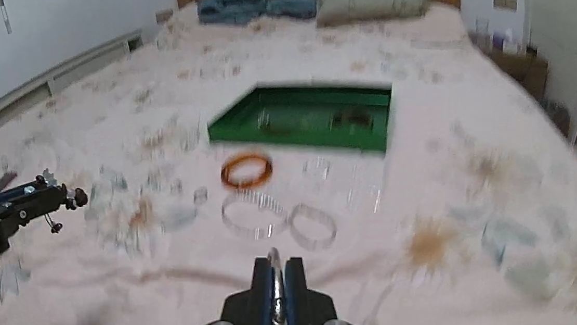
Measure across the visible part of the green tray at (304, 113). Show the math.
Real span ≈ 30.5 cm
Opposite edges: (228, 109), (388, 119)
Apparent span = √((388 - 228)² + (119 - 109)²) = 160 px
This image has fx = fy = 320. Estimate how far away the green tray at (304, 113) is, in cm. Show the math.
Distance from the camera = focal length × real span / apparent span = 320 × 30.5 / 160 = 61.0 cm
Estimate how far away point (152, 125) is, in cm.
65.7
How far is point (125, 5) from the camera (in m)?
2.007
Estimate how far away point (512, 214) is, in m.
0.301
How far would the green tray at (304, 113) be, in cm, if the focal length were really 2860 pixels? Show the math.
Distance from the camera = focal length × real span / apparent span = 2860 × 30.5 / 160 = 545.2 cm
